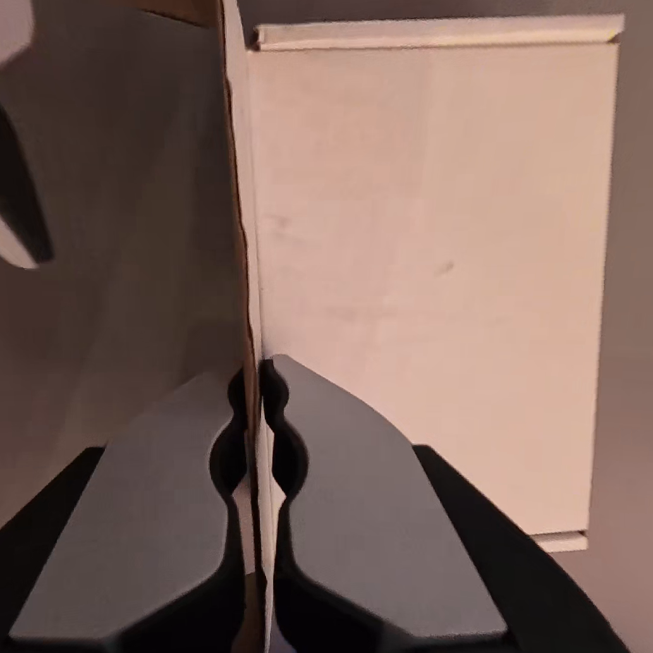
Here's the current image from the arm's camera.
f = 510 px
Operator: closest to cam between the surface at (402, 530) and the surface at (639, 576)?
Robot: The surface at (402, 530).
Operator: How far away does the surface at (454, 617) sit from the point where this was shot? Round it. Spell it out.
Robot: Six centimetres.
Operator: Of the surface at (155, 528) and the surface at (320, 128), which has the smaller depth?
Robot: The surface at (155, 528).
